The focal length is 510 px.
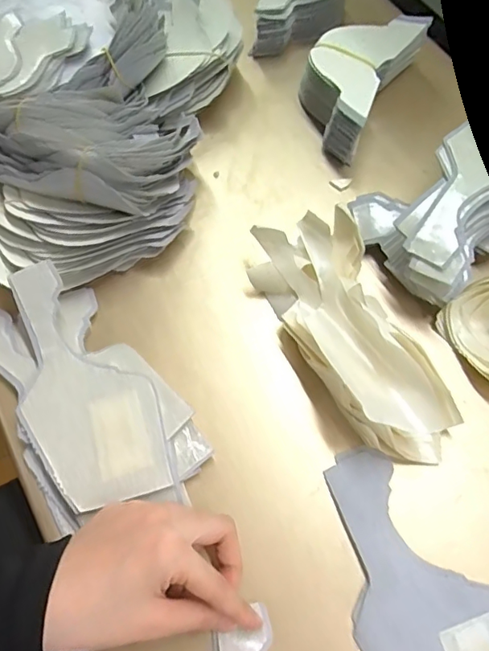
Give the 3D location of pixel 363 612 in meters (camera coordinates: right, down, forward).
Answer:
(0.073, 0.175, 0.312)

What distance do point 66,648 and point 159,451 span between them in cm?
11.9

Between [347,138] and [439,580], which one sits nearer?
[439,580]

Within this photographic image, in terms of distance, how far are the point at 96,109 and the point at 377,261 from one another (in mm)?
257

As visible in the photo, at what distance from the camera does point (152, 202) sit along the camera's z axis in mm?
405

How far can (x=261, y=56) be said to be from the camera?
51.0 cm

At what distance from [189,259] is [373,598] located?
0.28m

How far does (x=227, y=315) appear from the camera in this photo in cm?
40.4

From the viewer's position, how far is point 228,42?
452 millimetres

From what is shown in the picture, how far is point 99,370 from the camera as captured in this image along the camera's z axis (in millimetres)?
366

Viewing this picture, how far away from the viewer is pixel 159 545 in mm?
279

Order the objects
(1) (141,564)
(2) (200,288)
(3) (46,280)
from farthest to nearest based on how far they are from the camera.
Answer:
1. (2) (200,288)
2. (3) (46,280)
3. (1) (141,564)

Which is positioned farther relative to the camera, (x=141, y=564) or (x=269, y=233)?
(x=269, y=233)

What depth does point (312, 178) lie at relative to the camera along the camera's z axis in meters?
0.45

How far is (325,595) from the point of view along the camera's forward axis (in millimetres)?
324

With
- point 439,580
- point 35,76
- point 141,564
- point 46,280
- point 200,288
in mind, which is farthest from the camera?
point 35,76

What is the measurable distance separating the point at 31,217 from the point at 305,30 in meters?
0.33

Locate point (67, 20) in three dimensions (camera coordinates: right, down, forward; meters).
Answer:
(-0.175, -0.301, 0.503)

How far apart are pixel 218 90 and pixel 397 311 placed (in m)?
0.26

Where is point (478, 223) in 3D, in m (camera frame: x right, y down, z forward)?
(0.174, -0.076, 0.379)

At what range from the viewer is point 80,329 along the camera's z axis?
0.39 metres

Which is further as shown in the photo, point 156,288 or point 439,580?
point 156,288

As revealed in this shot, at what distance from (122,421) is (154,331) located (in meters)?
0.08
